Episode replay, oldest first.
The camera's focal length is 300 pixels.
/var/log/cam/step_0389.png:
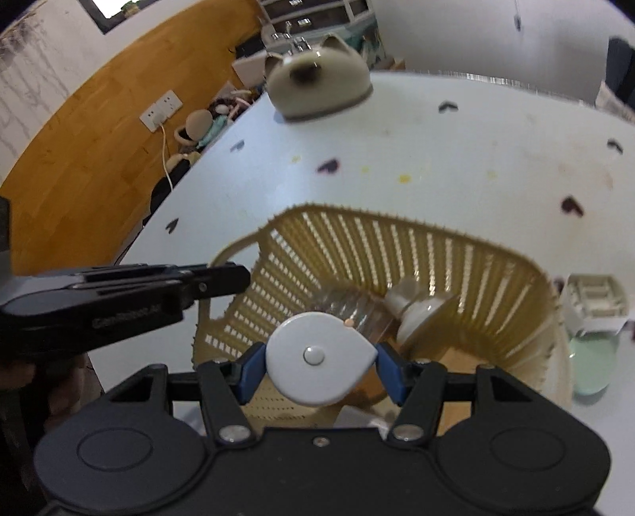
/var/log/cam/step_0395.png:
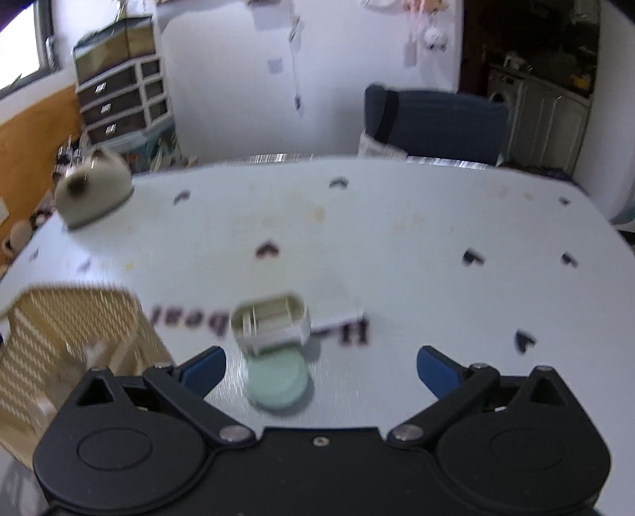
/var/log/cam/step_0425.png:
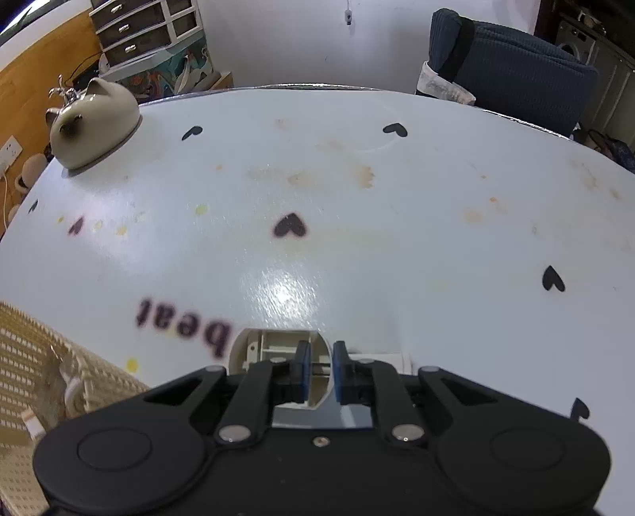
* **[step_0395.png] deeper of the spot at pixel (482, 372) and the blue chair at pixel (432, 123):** the blue chair at pixel (432, 123)
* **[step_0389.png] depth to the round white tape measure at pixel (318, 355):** 122 mm
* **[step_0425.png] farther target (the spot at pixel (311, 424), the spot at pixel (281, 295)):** the spot at pixel (281, 295)
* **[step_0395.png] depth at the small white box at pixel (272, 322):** 236 mm
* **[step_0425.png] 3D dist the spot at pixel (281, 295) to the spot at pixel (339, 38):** 973 mm
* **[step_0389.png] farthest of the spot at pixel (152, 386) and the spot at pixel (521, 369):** the spot at pixel (521, 369)
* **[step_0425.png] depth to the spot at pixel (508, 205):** 237 mm
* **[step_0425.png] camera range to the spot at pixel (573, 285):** 193 mm
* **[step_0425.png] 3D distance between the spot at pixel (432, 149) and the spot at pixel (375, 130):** 67 mm
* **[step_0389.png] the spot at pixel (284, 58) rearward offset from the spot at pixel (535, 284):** 252 mm
